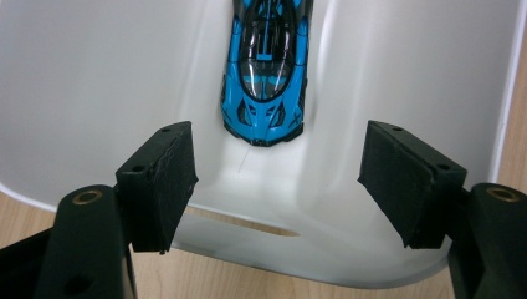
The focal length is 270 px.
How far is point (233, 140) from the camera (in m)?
0.221
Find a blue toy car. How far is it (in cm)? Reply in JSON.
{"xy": [266, 69], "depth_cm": 19.5}
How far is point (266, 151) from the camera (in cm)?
21.8
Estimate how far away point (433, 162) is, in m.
0.077
